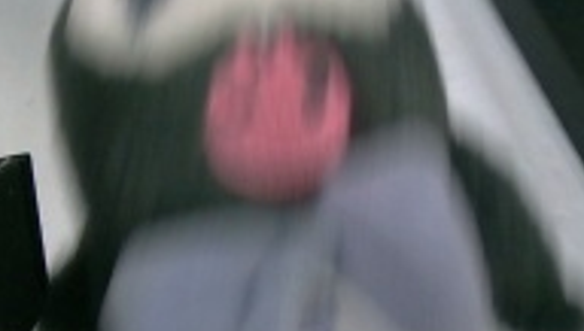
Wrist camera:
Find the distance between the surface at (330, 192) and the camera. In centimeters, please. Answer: 8.2cm
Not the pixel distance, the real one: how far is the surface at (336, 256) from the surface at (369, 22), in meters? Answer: 0.033m
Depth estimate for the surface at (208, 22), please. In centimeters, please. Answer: 8.9cm
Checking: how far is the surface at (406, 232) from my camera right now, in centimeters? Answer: 8.1cm
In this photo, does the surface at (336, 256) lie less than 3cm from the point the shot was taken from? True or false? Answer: False
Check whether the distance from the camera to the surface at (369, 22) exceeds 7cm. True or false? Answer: True
